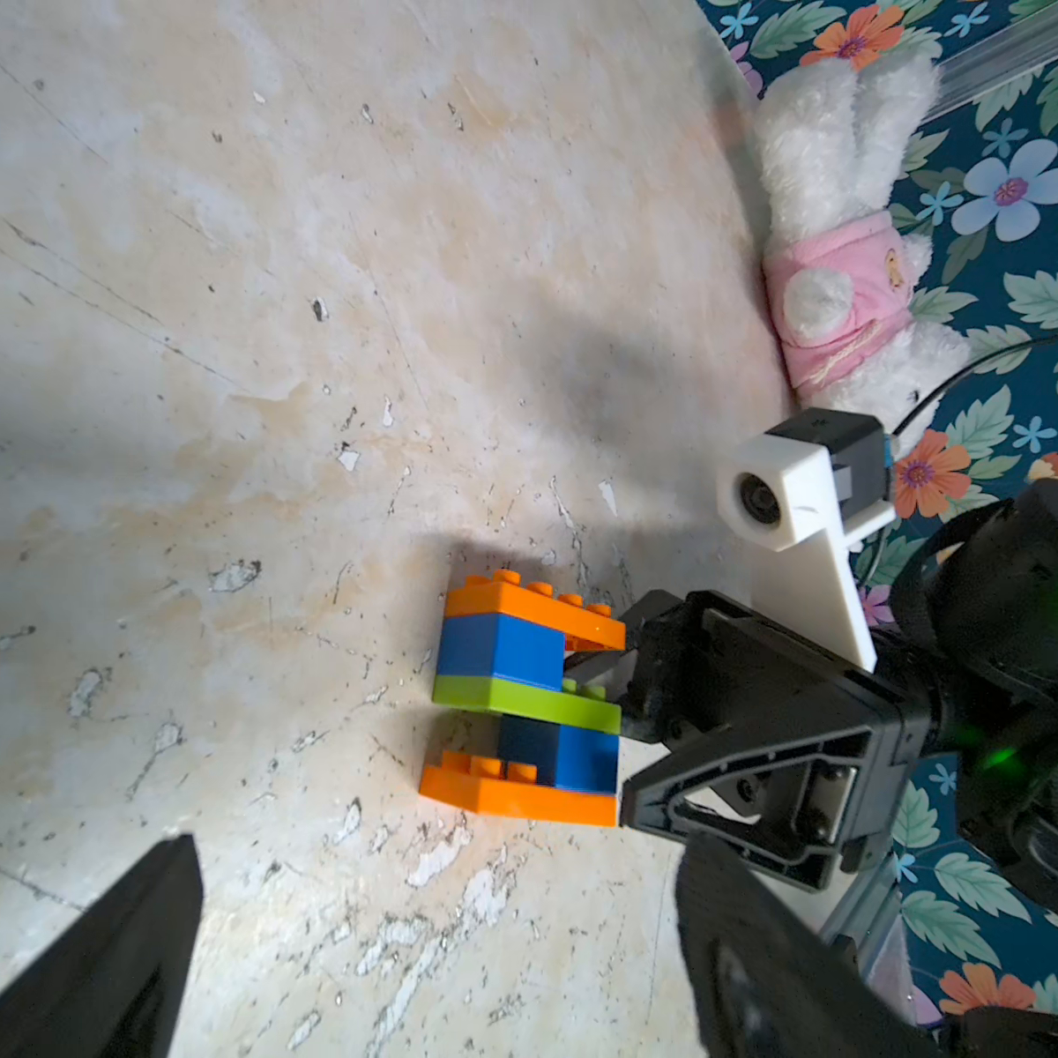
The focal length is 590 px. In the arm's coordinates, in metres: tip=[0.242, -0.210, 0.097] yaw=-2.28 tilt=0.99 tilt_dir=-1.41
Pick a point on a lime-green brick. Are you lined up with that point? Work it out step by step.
Lime-green brick: pixel (468, 692)
Where the gripper would land if lowered straight down: (217, 796)
Error right in the image ≈ 0.073 m
Error up in the image ≈ 0.023 m
Image right, in the arm's axes = (cos(yaw), sin(yaw)) = (cos(-2.28), sin(-2.28)) = (-0.651, -0.759)
Image up, in the arm's axes = (-sin(yaw), cos(yaw)) = (0.759, -0.651)
Move = error right × image right + error up × image up = 0.073 × (-0.651, -0.759) + 0.023 × (0.759, -0.651) = (-0.030, -0.070) m
Target = tip + move = (0.242, -0.210) + (-0.030, -0.070) = (0.212, -0.280) m
Length of the move = √((-0.030)² + (-0.070)²) = 0.076 m
Lined up (within 0.02 m)? 0.076 ≥ 0.02, so no
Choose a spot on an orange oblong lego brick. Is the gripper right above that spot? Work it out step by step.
Orange oblong lego brick: pixel (592, 629)
Where the gripper would land if lowered straight down: (217, 796)
Error right in the image ≈ 0.122 m
Error up in the image ≈ 0.044 m
Image right, in the arm's axes = (cos(yaw), sin(yaw)) = (cos(-2.28), sin(-2.28)) = (-0.651, -0.759)
Image up, in the arm's axes = (-sin(yaw), cos(yaw)) = (0.759, -0.651)
Move = error right × image right + error up × image up = 0.122 × (-0.651, -0.759) + 0.044 × (0.759, -0.651) = (-0.046, -0.121) m
Target = tip + move = (0.242, -0.210) + (-0.046, -0.121) = (0.196, -0.331) m
Length of the move = √((-0.046)² + (-0.121)²) = 0.129 m
Lined up (within 0.02 m)? 0.129 ≥ 0.02, so no
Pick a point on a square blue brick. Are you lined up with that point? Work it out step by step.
Square blue brick: pixel (491, 644)
Where the gripper would land if lowered straight down: (217, 796)
Error right in the image ≈ 0.076 m
Error up in the image ≈ 0.037 m
Image right, in the arm's axes = (cos(yaw), sin(yaw)) = (cos(-2.28), sin(-2.28)) = (-0.651, -0.759)
Image up, in the arm's axes = (-sin(yaw), cos(yaw)) = (0.759, -0.651)
Move = error right × image right + error up × image up = 0.076 × (-0.651, -0.759) + 0.037 × (0.759, -0.651) = (-0.021, -0.082) m
Target = tip + move = (0.242, -0.210) + (-0.021, -0.082) = (0.221, -0.292) m
Length of the move = √((-0.021)² + (-0.082)²) = 0.085 m
Lined up (within 0.02 m)? 0.085 ≥ 0.02, so no
